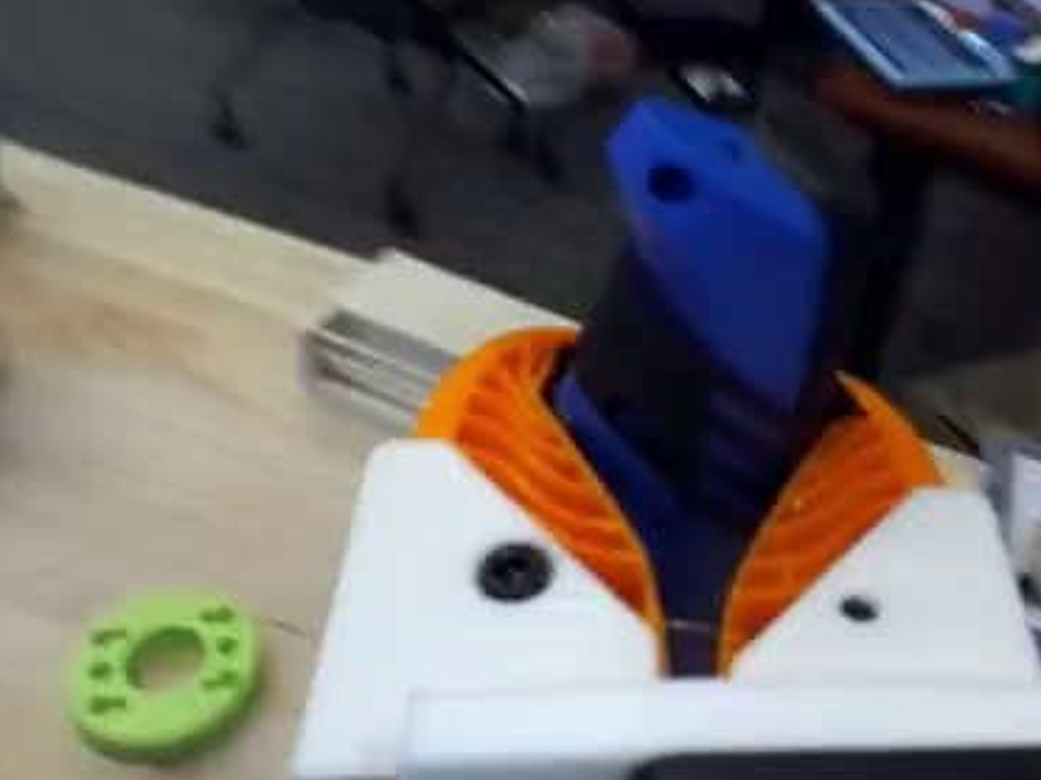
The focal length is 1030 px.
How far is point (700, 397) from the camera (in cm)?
17.0
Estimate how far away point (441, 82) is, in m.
2.81
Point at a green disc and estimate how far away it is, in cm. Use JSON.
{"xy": [144, 719], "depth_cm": 48.9}
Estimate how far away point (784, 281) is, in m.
0.16
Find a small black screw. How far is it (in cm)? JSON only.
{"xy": [517, 565], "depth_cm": 14.6}
